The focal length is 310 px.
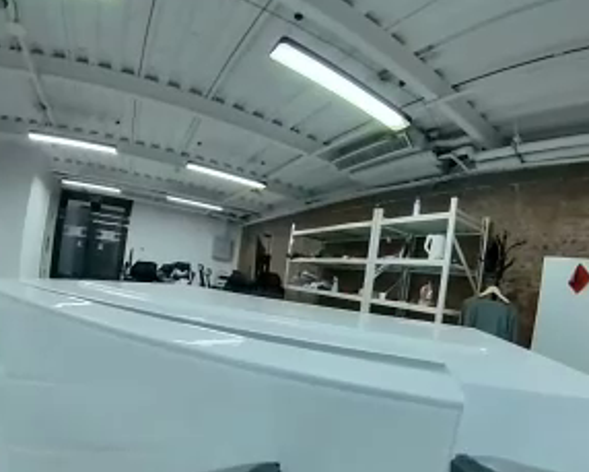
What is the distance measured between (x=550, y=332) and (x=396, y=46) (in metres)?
2.271

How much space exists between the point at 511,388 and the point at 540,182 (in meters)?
3.215

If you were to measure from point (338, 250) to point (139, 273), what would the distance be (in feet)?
8.484

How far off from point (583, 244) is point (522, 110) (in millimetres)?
1312

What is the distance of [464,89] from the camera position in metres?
2.339

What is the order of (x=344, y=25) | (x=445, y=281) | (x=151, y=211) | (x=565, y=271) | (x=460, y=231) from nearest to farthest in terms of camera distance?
(x=565, y=271) < (x=344, y=25) < (x=445, y=281) < (x=460, y=231) < (x=151, y=211)

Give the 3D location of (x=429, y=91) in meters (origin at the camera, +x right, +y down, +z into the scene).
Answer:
(0.995, -1.181, 2.303)

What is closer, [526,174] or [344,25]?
[344,25]

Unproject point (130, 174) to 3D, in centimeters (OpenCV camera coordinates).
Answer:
(-285.0, -114.4, 550.6)

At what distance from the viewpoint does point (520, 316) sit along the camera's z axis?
220.2cm

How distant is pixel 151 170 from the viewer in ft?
17.514

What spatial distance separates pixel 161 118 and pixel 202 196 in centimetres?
162.0

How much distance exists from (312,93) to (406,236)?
1785mm

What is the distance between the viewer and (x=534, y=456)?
7.1 centimetres

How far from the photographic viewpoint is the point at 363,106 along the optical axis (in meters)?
2.392

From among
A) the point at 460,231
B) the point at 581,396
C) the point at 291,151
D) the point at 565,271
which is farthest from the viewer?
the point at 291,151

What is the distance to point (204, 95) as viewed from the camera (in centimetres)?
342.8

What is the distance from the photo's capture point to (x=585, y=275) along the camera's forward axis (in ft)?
4.689

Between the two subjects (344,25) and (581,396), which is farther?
(344,25)

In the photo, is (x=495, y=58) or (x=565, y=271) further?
(x=495, y=58)

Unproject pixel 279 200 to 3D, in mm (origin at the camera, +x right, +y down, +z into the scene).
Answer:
(-261, -585, 5386)

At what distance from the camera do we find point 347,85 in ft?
7.265

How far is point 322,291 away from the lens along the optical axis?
12.887 ft
